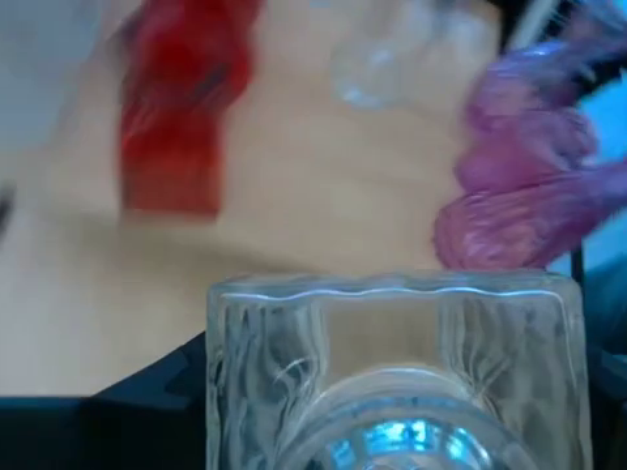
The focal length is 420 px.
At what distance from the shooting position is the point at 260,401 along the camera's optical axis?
6.6 centimetres

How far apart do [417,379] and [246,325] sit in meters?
0.029

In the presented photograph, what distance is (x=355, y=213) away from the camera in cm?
27.0

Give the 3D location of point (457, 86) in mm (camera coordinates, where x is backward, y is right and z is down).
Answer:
(-331, 115, -118)

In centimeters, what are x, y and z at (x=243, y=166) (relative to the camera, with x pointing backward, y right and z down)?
(-25.3, -4.1, -4.1)

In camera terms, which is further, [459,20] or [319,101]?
[459,20]

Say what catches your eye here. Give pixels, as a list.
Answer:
- clear square vase (393, 359)

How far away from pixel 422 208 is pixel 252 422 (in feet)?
0.802

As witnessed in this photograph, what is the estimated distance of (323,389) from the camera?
0.215ft

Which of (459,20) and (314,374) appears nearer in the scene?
(314,374)

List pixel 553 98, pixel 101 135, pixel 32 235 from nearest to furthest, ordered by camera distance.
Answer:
pixel 101 135 → pixel 553 98 → pixel 32 235

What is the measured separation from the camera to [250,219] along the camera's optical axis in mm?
245

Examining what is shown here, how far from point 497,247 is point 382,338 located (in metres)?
0.224

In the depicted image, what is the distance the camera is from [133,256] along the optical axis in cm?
35.4

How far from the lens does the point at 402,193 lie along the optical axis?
28.7cm

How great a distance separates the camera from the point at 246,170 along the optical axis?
9.97 inches

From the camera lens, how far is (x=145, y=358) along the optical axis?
338mm

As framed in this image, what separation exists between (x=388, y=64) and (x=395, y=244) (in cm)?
13.8
